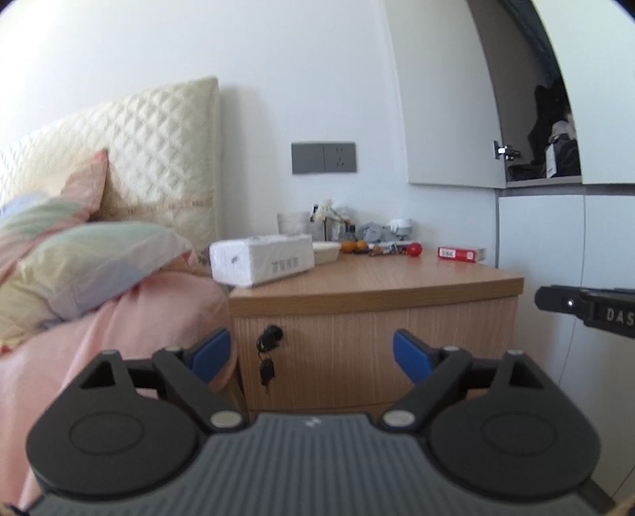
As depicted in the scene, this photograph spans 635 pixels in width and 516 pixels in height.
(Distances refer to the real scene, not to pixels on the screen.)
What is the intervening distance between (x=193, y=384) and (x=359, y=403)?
1.104 feet

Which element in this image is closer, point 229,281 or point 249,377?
point 249,377

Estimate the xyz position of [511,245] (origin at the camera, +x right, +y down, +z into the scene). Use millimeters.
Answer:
(587, -57, 736)

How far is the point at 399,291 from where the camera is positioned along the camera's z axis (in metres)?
0.330

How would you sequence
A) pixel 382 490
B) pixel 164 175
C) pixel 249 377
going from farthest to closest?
pixel 164 175 → pixel 249 377 → pixel 382 490

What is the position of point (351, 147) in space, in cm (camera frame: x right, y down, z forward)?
(9.8, -31.1, 73.9)

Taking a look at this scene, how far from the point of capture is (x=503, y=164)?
29.19 inches

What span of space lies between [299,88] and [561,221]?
766mm

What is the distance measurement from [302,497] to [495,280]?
1.268 feet

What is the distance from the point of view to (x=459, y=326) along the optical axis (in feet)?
1.138

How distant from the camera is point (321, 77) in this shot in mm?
700

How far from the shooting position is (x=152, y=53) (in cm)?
63.1

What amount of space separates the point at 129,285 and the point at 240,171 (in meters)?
0.466

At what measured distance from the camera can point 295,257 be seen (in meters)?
0.426

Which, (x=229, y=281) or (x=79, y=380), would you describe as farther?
(x=229, y=281)

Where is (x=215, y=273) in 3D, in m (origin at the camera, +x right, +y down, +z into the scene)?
(-0.142, 0.013, 0.403)

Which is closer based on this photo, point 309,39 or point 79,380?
point 79,380

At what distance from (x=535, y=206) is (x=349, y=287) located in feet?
2.070

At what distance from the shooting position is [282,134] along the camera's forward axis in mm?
721

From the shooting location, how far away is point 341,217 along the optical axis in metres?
0.697

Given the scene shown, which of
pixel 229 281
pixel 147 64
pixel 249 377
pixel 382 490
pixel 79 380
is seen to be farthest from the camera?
pixel 147 64

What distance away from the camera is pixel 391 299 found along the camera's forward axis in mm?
330

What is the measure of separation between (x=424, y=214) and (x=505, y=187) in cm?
30.4
